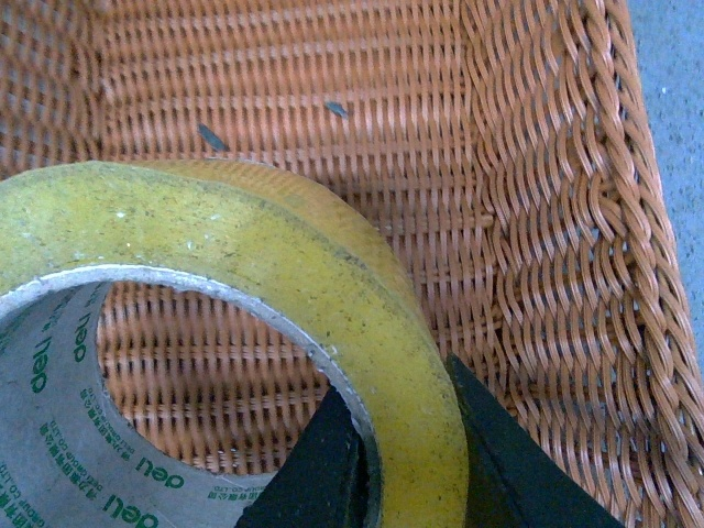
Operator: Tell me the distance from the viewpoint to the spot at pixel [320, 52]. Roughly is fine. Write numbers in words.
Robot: two hundred millimetres
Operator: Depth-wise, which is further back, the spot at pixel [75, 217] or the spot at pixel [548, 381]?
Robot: the spot at pixel [548, 381]
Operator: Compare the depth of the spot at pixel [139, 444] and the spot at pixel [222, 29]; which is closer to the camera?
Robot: the spot at pixel [139, 444]
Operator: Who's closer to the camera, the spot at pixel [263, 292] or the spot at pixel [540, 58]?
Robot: the spot at pixel [263, 292]
